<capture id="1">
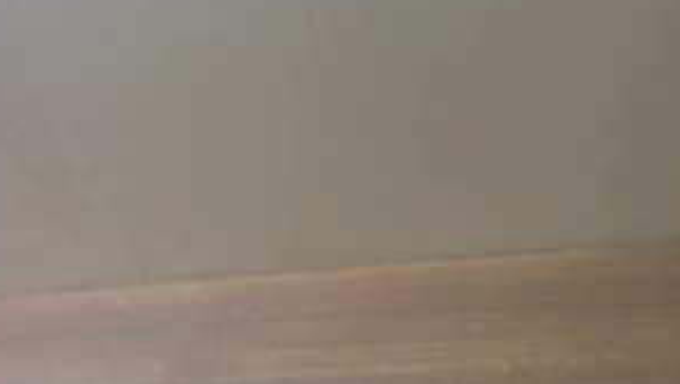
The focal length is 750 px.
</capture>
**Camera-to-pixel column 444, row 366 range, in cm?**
47.9

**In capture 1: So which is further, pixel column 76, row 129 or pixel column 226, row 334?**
pixel column 76, row 129

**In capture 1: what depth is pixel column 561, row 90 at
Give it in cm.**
56.3

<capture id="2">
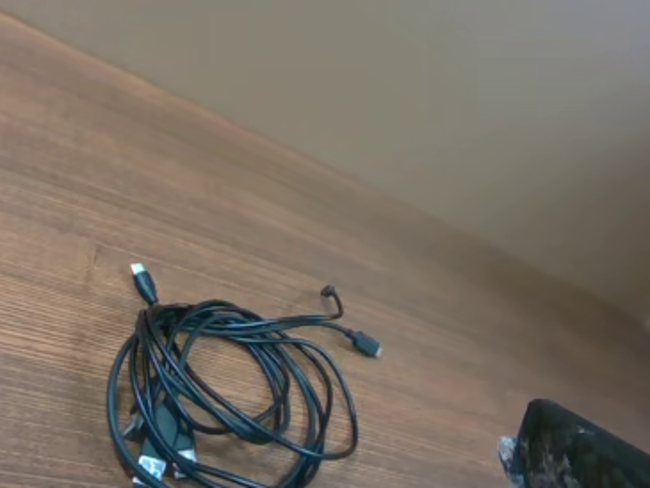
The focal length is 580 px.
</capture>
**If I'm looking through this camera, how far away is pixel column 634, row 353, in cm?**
87.5

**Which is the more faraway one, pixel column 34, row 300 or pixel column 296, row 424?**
pixel column 296, row 424

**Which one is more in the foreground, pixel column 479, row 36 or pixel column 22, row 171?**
pixel column 22, row 171

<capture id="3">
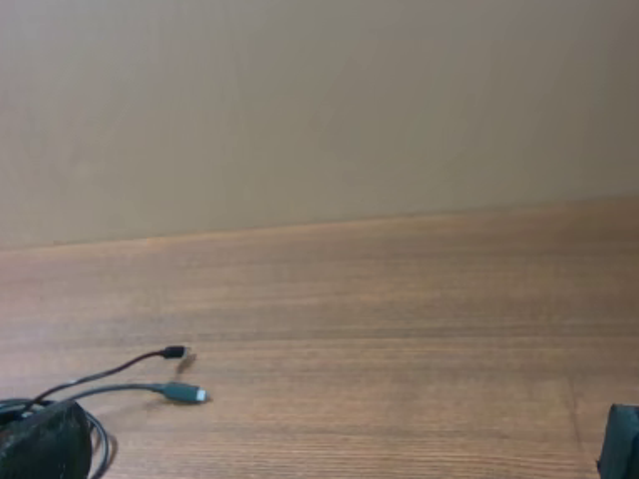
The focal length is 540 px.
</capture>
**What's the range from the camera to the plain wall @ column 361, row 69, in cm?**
56.3

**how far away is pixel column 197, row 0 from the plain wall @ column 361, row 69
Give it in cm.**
18.3

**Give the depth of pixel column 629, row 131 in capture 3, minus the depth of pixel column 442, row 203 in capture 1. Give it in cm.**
-9.4

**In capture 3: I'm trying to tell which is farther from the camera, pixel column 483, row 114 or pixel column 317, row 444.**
pixel column 483, row 114

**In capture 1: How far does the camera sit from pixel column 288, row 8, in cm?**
61.0

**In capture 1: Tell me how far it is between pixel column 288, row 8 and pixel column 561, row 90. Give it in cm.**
22.0

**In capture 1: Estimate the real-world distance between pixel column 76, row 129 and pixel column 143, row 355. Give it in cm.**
22.1

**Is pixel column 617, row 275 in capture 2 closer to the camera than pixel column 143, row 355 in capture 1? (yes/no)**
No

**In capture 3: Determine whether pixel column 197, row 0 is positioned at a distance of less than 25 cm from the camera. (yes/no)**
No

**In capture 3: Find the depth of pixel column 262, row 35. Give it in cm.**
56.7

